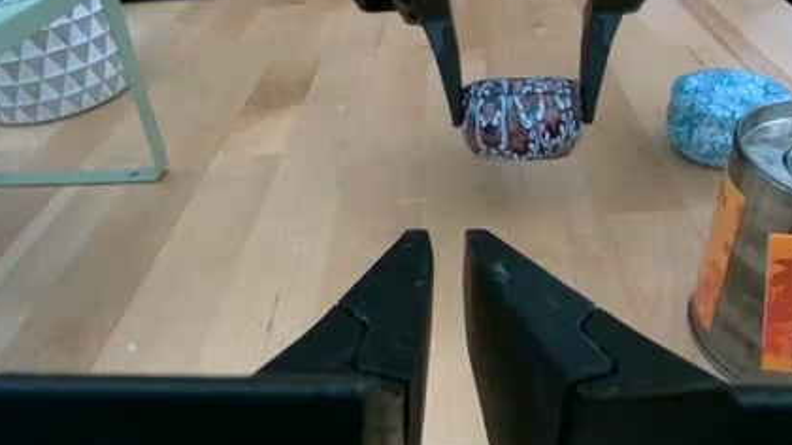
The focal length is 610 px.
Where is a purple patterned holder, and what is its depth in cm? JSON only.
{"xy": [521, 125], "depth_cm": 30.6}
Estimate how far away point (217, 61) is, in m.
0.56
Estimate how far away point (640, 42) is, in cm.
51.6
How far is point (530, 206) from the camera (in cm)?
34.3
